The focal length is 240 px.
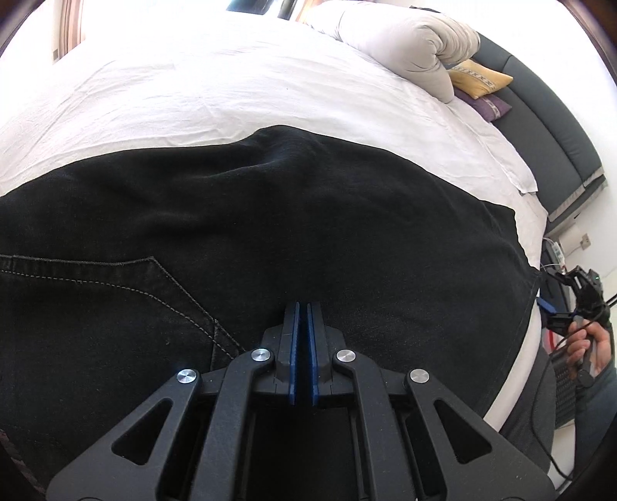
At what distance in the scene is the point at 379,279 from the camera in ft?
0.520

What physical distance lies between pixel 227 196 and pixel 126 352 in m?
0.108

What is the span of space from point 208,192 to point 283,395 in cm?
12.3

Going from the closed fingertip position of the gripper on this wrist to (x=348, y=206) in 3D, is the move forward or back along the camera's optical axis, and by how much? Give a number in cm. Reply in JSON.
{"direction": "forward", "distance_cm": 4.2}

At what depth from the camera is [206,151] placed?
0.525ft

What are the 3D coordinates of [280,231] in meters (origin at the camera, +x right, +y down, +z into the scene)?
(-0.014, -0.012, 0.143)

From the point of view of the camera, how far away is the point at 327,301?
13.7 centimetres

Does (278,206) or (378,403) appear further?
(278,206)

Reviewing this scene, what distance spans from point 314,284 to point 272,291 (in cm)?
2.7

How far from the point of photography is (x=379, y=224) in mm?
177

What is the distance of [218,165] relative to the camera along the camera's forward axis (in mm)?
157

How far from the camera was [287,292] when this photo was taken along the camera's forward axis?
13.0cm

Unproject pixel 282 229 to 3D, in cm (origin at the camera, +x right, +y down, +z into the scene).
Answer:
(-1.3, -1.3, 14.4)

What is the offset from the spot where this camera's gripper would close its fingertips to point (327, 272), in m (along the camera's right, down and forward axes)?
(0.015, -0.022, 0.015)

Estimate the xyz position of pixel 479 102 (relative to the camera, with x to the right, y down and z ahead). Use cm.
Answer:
(97.9, -82.7, 84.8)

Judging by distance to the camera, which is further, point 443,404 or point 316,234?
point 316,234

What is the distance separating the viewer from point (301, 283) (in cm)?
13.5

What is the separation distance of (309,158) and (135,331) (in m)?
0.174

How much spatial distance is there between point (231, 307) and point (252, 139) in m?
0.143

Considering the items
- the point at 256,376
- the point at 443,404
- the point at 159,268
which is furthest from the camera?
the point at 159,268

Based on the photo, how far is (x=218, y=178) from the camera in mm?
145

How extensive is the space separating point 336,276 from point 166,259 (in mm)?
101

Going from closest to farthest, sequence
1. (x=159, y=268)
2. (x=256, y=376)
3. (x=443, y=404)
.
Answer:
(x=443, y=404), (x=256, y=376), (x=159, y=268)

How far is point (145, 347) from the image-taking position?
0.299 ft

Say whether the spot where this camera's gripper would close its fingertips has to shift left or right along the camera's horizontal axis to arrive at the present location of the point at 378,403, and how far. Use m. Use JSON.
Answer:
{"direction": "right", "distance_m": 0.021}

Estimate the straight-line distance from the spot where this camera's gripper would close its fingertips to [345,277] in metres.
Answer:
0.037

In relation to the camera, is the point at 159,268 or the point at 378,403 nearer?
the point at 378,403
